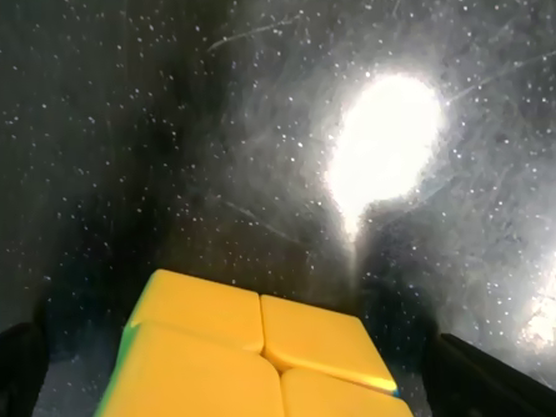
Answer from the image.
The straight-line distance between the gripper tips and the yellow block @ x=325, y=402 is 3.5 cm.
